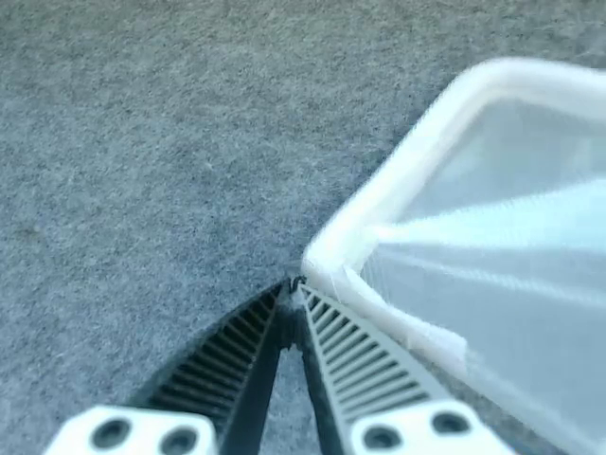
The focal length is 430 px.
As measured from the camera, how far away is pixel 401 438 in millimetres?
72

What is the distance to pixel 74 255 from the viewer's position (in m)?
0.22

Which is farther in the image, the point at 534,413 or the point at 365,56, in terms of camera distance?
the point at 365,56

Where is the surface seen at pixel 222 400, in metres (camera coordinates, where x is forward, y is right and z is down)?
(0.086, -0.015, 0.035)

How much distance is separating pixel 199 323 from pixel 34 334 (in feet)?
0.28

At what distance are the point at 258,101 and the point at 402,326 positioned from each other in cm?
14.9

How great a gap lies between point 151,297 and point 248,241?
0.05 metres

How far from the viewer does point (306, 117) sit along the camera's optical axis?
0.23 m

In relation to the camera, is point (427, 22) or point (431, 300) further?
point (427, 22)

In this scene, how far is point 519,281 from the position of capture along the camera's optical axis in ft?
0.50

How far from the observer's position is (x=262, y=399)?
0.11m

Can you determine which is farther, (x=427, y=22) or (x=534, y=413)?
(x=427, y=22)

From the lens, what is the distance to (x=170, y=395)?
85 millimetres

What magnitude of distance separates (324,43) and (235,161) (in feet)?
0.29

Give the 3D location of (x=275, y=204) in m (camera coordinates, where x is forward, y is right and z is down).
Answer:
(0.206, -0.011, -0.010)

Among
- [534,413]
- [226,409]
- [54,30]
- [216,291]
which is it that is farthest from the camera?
[54,30]

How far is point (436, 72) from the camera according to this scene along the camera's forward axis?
0.22 meters

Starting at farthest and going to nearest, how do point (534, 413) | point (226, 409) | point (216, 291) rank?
point (216, 291), point (534, 413), point (226, 409)

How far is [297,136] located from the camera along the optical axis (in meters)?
0.22

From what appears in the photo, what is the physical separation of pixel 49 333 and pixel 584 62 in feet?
0.93

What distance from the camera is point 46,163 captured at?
257 millimetres

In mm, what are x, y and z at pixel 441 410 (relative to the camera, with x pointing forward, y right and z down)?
(76, 25, 33)

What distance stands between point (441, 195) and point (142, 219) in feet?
0.48
